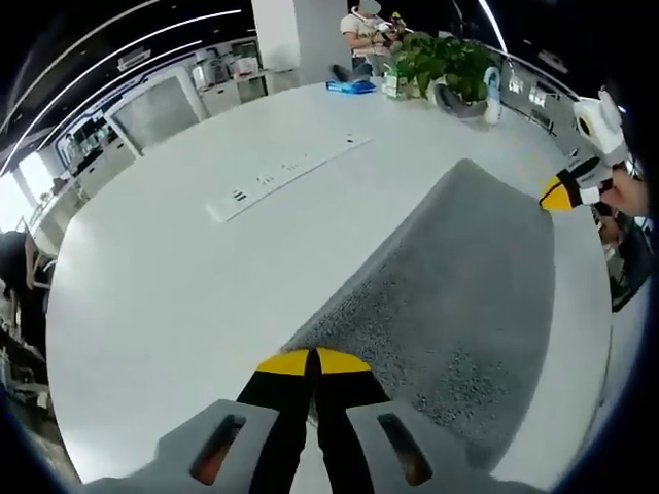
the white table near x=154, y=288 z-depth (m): 0.176
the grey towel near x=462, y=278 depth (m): 0.141
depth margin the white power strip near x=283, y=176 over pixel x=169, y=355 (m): 0.137
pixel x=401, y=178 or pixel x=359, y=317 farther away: pixel x=401, y=178
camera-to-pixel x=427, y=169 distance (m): 0.266
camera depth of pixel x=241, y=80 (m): 1.812
